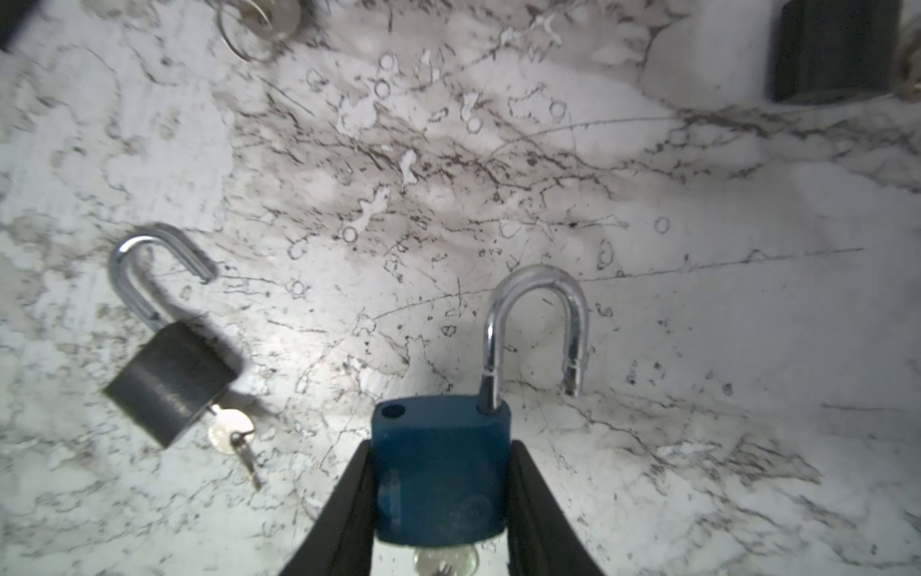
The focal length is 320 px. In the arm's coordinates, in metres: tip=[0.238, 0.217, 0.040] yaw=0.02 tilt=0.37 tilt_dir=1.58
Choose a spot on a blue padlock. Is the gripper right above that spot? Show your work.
Blue padlock: at (439, 438)
Spot straight below the gripper: (443, 459)
Offset right in the image ≈ -0.001 m
Offset up in the image ≈ 0.015 m
Image right, in the arm's axes = (cos(yaw), sin(yaw)) = (cos(0.02), sin(0.02)) = (1.000, 0.020)
Image up, in the arm's axes = (-sin(yaw), cos(yaw)) = (-0.020, 1.000)
Move = offset right * image right + offset up * image up = -0.001 * (1.000, 0.020) + 0.015 * (-0.020, 1.000) = (-0.001, 0.015) m
Target = tip + move = (0.238, 0.217) + (-0.001, 0.015) = (0.237, 0.232) m
Length of the move = sqrt((-0.001)^2 + 0.015^2) = 0.015 m
Lined up (within 0.02 m)? 0.015 < 0.02, so yes
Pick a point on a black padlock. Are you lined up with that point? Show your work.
Black padlock: at (174, 378)
Spot straight below the gripper: (443, 459)
Offset right in the image ≈ -0.091 m
Offset up in the image ≈ 0.018 m
Image right, in the arm's axes = (cos(yaw), sin(yaw)) = (cos(0.02), sin(0.02)) = (1.000, 0.020)
Image up, in the arm's axes = (-sin(yaw), cos(yaw)) = (-0.020, 1.000)
Move = offset right * image right + offset up * image up = -0.091 * (1.000, 0.020) + 0.018 * (-0.020, 1.000) = (-0.091, 0.016) m
Target = tip + move = (0.238, 0.217) + (-0.091, 0.016) = (0.147, 0.233) m
Length of the move = sqrt((-0.091)^2 + 0.016^2) = 0.092 m
Lined up (within 0.02 m)? 0.092 >= 0.02, so no
